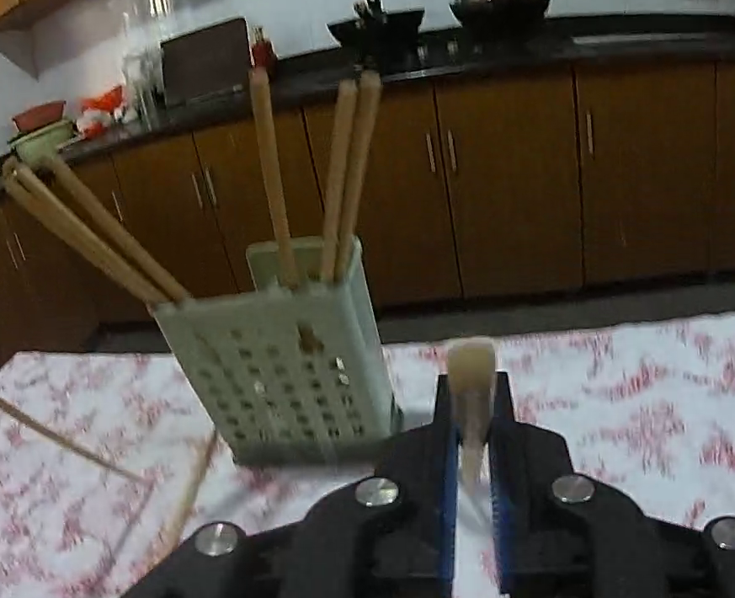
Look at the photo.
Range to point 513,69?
1225 mm.
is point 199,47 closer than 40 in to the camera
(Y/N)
N.
